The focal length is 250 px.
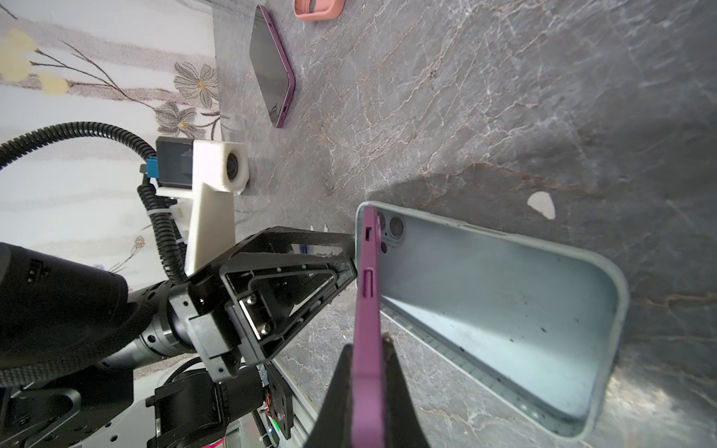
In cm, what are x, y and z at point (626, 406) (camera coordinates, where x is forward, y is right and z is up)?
(9.4, 9.6, -6.7)

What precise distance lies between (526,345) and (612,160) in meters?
0.08

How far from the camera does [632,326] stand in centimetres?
9.2

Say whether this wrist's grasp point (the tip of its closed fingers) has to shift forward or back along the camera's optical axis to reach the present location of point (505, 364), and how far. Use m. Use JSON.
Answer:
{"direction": "forward", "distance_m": 0.033}

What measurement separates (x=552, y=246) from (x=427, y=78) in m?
0.11

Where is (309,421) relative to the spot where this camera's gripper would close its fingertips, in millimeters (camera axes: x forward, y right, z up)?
(228, -74, -196)

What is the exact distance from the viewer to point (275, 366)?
0.40 m

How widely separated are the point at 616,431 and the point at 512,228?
8.0 cm

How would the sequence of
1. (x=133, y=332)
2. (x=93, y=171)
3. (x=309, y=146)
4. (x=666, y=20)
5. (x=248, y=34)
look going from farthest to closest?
1. (x=93, y=171)
2. (x=248, y=34)
3. (x=309, y=146)
4. (x=133, y=332)
5. (x=666, y=20)

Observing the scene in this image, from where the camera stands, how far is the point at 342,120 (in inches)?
8.72

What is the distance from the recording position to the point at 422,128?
0.16 meters

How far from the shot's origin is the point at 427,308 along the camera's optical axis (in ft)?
0.54

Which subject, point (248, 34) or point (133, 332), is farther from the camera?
point (248, 34)

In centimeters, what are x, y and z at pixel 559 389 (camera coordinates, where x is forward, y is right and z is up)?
(11.0, 8.3, -7.2)

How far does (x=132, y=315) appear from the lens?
17.4 centimetres

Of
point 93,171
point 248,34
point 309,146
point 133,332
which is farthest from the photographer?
point 93,171

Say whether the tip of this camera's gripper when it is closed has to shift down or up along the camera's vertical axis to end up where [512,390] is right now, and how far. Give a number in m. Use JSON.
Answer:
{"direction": "down", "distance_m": 0.031}

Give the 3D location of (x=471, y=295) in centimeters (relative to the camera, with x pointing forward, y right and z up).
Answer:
(13.9, 5.6, -4.1)

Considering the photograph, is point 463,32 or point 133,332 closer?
point 463,32

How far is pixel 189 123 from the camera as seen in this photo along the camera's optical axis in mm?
626

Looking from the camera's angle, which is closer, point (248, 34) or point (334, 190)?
point (334, 190)

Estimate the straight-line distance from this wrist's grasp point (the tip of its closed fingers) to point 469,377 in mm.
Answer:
84

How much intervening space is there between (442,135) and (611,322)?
0.11 m

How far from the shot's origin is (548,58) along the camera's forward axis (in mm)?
106

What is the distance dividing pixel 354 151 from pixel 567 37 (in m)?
0.14

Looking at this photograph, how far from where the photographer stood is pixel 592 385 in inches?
3.99

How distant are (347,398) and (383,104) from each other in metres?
0.17
